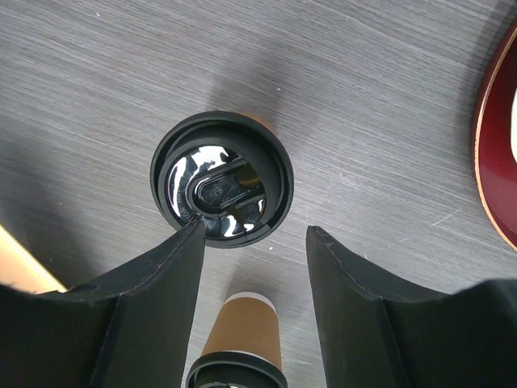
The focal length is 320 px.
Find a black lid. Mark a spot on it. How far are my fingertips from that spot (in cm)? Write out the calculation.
Where the fingertips would meet: pixel (253, 232), depth ~ 14.9 cm
Black lid: pixel (221, 170), depth ~ 17.7 cm
Forward = object depth - fingertip depth = 17.7 - 14.9 = 2.8 cm
Right of the fingertips ~ -1.8 cm
Down from the fingertips ~ -3.1 cm
Total distance = sqrt(forward**2 + right**2 + down**2) = sqrt(2.8**2 + (-1.8)**2 + (-3.1)**2) = 4.5 cm
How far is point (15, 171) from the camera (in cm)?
31.2
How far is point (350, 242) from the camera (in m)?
0.309
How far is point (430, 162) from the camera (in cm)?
27.1
